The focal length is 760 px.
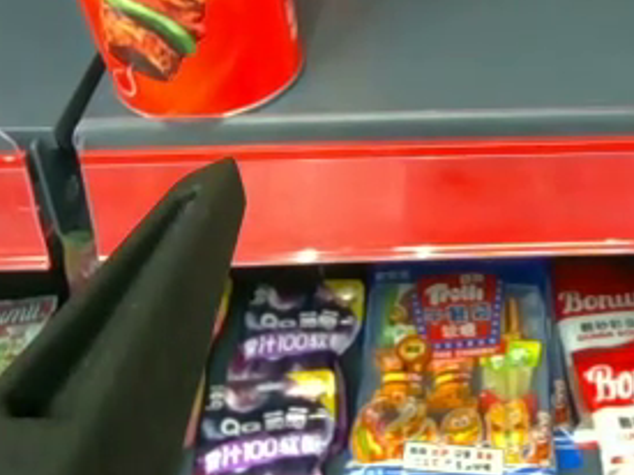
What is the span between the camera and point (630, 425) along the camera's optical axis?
555 mm

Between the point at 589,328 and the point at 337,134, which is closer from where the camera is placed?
the point at 337,134

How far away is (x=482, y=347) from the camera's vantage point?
0.639 meters

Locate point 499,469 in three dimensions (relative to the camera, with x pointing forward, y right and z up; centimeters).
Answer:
(56.4, 14.0, -17.9)

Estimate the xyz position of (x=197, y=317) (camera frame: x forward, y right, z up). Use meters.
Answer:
(0.113, -0.016, -0.011)

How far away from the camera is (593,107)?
0.780ft

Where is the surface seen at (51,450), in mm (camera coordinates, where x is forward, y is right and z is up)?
(81, -25, -21)

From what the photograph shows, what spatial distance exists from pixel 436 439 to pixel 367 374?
9.1 centimetres

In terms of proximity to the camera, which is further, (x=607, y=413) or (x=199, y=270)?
(x=607, y=413)

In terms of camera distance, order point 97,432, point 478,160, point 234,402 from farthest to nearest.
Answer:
1. point 234,402
2. point 478,160
3. point 97,432

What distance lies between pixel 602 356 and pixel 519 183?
41.1 centimetres

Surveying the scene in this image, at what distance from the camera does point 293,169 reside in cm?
25.7

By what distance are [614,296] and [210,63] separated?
498 mm

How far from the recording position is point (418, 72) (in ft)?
0.877

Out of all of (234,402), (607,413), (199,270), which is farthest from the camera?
(234,402)

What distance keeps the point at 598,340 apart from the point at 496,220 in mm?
413

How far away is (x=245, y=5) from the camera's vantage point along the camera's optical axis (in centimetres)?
24.6

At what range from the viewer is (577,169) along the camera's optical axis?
0.237 metres

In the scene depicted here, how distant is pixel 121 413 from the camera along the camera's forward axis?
9.0 cm

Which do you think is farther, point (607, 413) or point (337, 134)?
point (607, 413)

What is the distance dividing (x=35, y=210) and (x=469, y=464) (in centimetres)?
39.7

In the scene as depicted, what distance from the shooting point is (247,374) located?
695mm

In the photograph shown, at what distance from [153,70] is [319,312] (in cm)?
47.8
